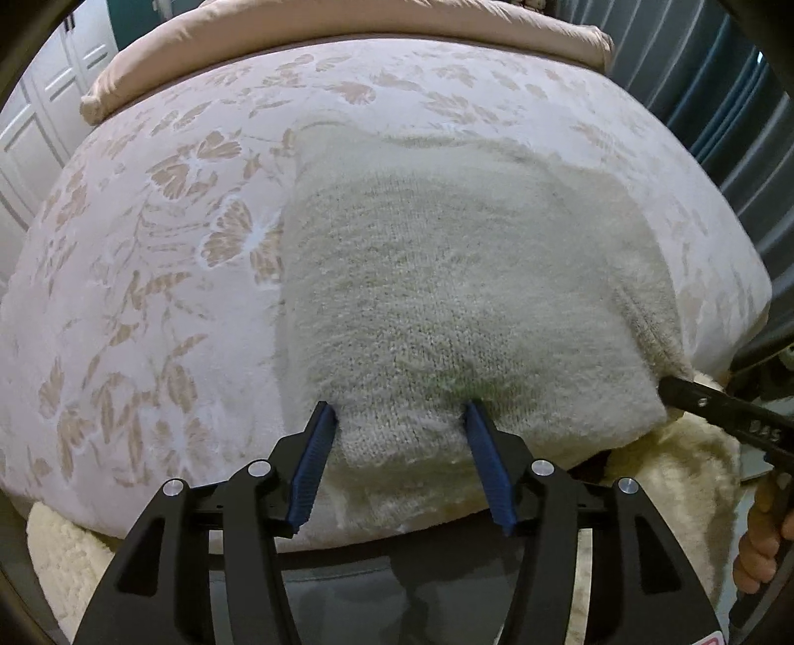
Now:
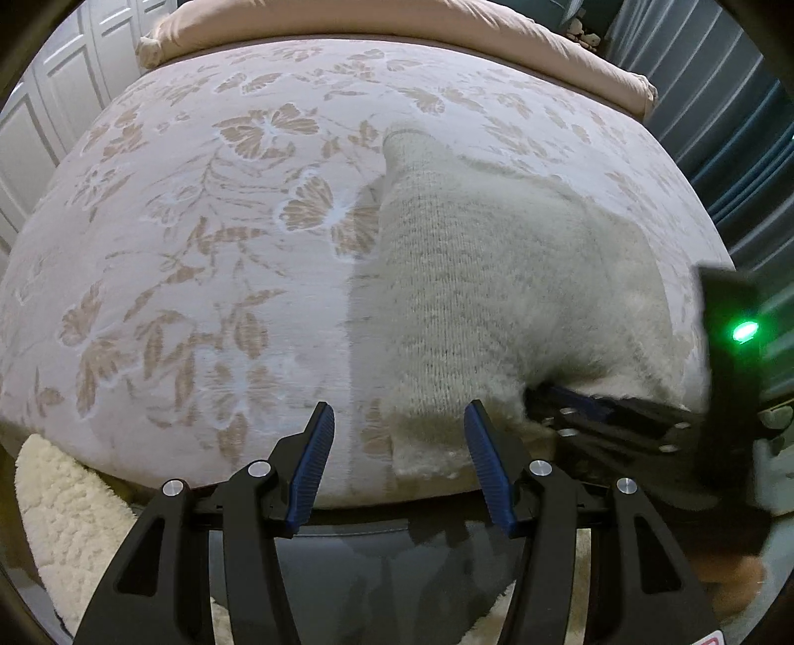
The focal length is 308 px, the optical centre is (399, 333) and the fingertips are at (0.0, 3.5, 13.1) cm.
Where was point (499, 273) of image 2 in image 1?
[424, 262]
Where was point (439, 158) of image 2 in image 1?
[348, 143]
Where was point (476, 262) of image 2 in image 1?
[388, 257]
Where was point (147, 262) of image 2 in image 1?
[93, 327]
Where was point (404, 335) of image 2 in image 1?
[309, 371]
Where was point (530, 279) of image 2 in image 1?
[477, 255]
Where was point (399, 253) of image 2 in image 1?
[298, 266]
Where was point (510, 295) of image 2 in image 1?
[442, 285]
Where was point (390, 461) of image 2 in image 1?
[333, 512]
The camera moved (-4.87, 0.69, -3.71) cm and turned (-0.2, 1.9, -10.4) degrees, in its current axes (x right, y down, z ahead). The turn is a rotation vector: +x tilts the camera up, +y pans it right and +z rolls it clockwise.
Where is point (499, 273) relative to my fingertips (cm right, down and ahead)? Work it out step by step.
Match in image 1: (424, 262)
Lens distortion: too large to triangulate
Depth by eye ≈ 16.5 cm
Right of the camera ≈ 5.7 cm
Down from the camera ≈ -3.4 cm
From the fingertips = (right, down, depth) - fingertips = (5.7, -3.4, 16.5) - (0.0, 3.5, 13.1) = (5.7, -6.9, 3.4) cm
Would closing now pinch that exact spot? no
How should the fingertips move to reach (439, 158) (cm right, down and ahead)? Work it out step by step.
Match in image 1: (348, 143)
Lens distortion: too large to triangulate
Depth by eye ≈ 19.6 cm
Right of the camera ≈ 3.0 cm
Down from the camera ≈ -12.7 cm
From the fingertips = (right, down, depth) - fingertips = (3.0, -12.7, 19.6) - (0.0, 3.5, 13.1) = (3.0, -16.2, 6.5) cm
Would closing now pinch that exact spot? no
